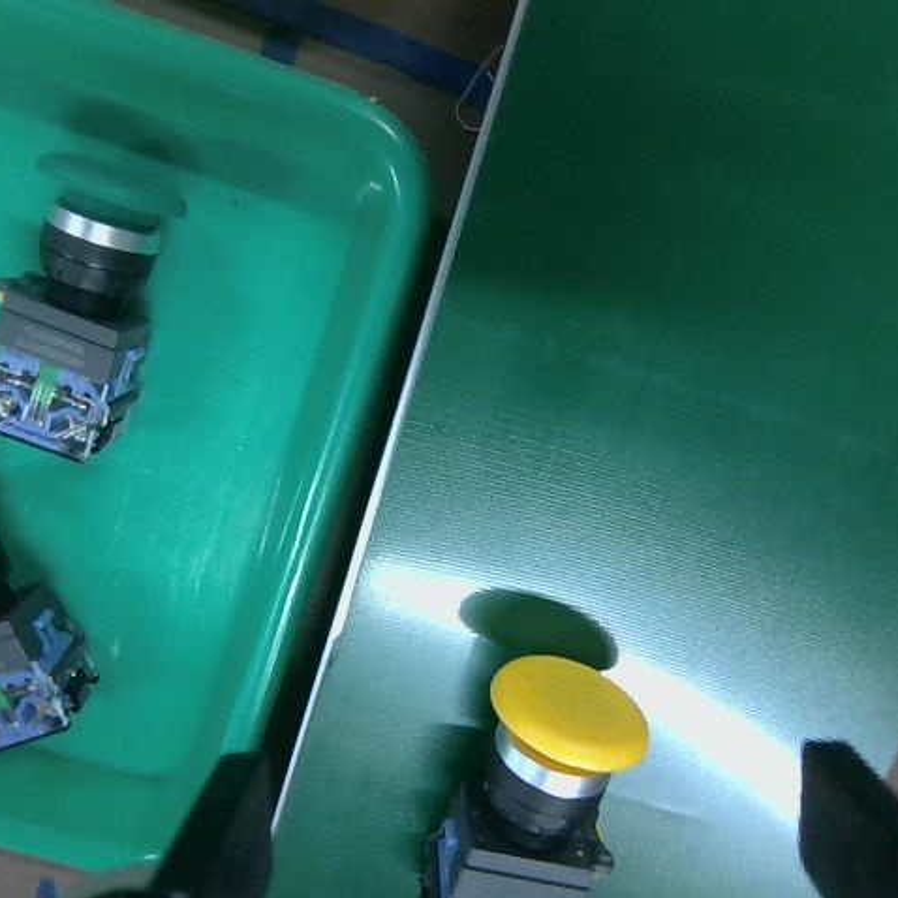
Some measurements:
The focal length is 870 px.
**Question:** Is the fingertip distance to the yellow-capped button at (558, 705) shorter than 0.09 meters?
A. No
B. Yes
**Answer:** B

